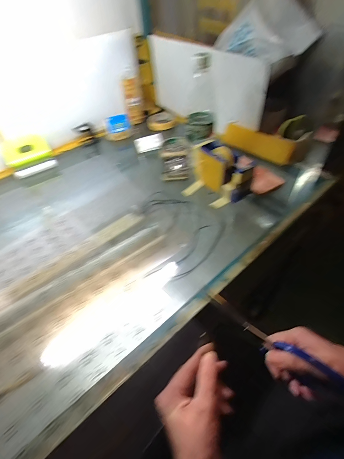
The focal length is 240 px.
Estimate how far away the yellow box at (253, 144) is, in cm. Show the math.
Endpoints: (223, 132), (292, 155)
True size ≈ 18.8 cm
Size in the image = √((292 - 223)² + (155 - 132)²) = 73 px
Distance = focal length × true size / size in the image = 240 × 18.8 / 73 = 61.8 cm
